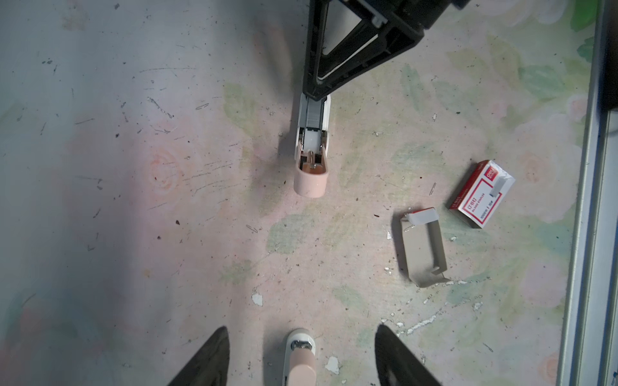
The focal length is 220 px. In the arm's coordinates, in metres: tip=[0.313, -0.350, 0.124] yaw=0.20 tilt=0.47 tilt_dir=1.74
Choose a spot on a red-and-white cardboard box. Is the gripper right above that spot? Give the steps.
Red-and-white cardboard box: pixel (488, 185)
Spot straight below the gripper: (297, 266)
Offset right in the picture ~ 0.173 m
Offset up in the picture ~ 0.070 m
Picture right, in the arm's axes = (cos(yaw), sin(yaw)) = (cos(0.20), sin(0.20)) = (0.980, 0.199)
Picture up, in the arm's axes = (-sin(yaw), cos(yaw)) = (-0.199, 0.980)
Move = offset right * picture right + offset up * picture up = 0.173 * (0.980, 0.199) + 0.070 * (-0.199, 0.980) = (0.156, 0.103) m
New position = tip + move = (0.313, -0.350) + (0.156, 0.103) = (0.469, -0.247) m
Length of the move = sqrt(0.156**2 + 0.103**2) = 0.187 m
Lined up (within 0.02 m)? 0.187 >= 0.02, so no
